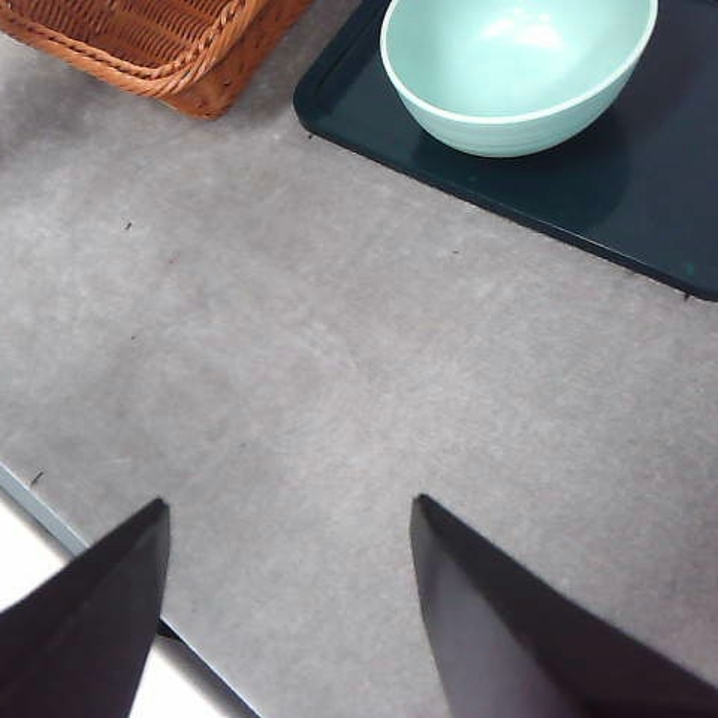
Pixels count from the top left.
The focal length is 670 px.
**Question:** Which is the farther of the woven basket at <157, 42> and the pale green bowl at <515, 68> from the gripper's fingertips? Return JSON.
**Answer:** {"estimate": "woven basket"}

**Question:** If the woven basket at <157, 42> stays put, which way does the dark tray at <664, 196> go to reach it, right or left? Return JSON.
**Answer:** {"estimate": "left"}

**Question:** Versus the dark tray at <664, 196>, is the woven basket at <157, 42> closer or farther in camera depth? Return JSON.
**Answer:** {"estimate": "farther"}

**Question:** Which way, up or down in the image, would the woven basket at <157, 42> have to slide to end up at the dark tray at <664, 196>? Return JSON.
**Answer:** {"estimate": "down"}

